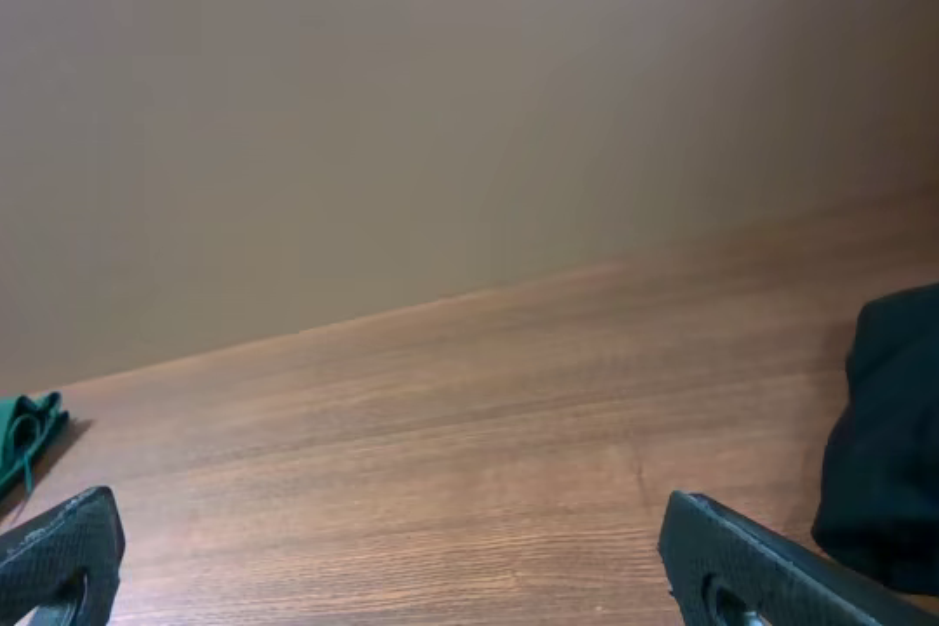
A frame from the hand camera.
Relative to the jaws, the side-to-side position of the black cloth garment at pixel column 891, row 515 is 20 cm right.
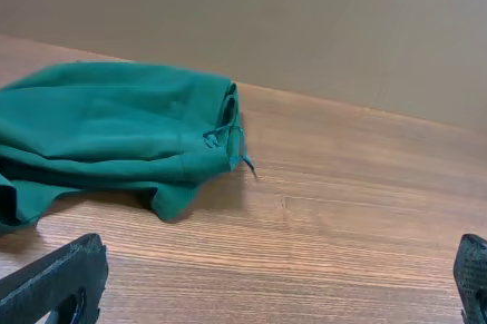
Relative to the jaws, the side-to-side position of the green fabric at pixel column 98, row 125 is 19 cm left.
